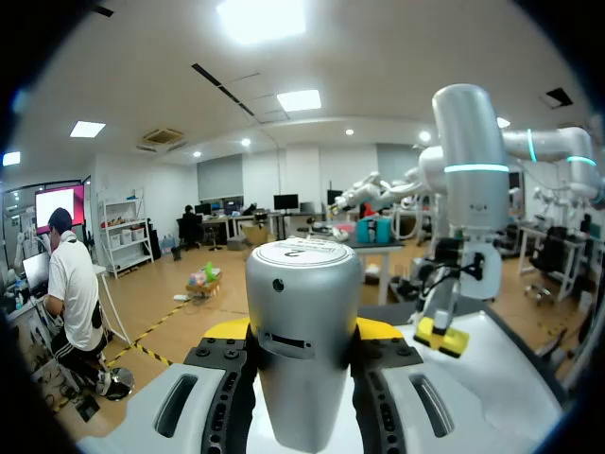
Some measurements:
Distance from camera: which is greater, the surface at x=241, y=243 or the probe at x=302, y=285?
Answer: the surface at x=241, y=243
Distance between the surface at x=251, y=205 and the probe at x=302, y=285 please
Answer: 5.095 meters
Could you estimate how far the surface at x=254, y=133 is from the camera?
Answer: 3.686 meters
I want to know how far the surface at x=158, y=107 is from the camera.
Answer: 1.786 meters
